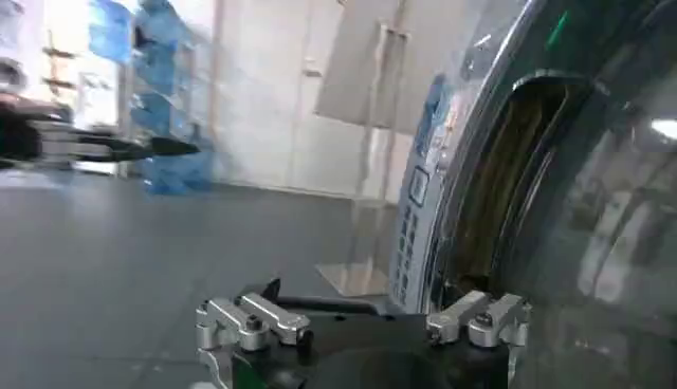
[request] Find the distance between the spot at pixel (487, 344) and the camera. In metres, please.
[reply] Somewhere near 0.128 m.
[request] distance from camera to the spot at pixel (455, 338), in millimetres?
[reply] The spot at pixel (455, 338) sits about 131 mm away.
